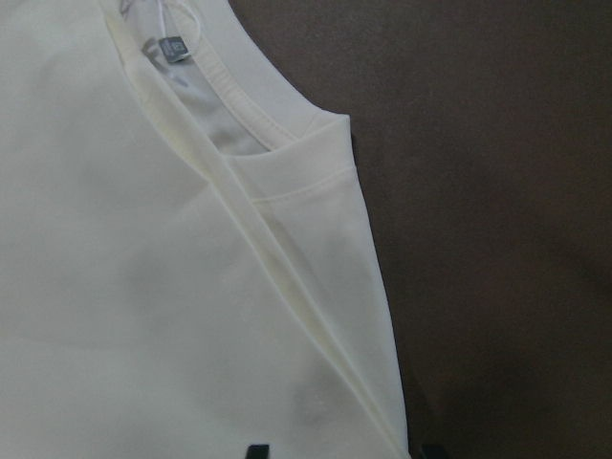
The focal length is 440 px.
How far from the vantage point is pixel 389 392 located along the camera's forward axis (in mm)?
156

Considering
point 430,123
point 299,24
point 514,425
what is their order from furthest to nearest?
point 299,24 → point 430,123 → point 514,425

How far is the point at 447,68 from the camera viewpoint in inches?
7.15

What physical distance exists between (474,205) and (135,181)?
0.142 m

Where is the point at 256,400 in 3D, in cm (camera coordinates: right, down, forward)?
(-1.9, 6.4, 16.5)

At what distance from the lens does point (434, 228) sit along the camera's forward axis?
0.171 metres

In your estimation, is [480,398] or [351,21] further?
[351,21]

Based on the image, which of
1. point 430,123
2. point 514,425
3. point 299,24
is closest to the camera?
point 514,425

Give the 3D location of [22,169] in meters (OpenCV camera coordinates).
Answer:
(-0.140, -0.029, 0.217)

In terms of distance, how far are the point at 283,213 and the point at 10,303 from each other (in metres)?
0.137

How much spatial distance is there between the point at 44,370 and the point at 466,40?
229 mm

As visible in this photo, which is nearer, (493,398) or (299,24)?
(493,398)

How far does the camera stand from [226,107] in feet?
0.614

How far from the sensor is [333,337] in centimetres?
16.3

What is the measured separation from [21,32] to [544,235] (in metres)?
0.263

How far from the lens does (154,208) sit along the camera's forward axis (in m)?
0.189

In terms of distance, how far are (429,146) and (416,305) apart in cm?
6.3

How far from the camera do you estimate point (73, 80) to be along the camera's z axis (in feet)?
0.693

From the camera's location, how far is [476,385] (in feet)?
0.515

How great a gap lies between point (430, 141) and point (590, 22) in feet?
0.241

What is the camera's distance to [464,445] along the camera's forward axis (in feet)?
0.504

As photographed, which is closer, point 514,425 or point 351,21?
point 514,425

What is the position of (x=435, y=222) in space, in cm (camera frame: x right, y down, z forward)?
(5.0, -0.2, 17.2)
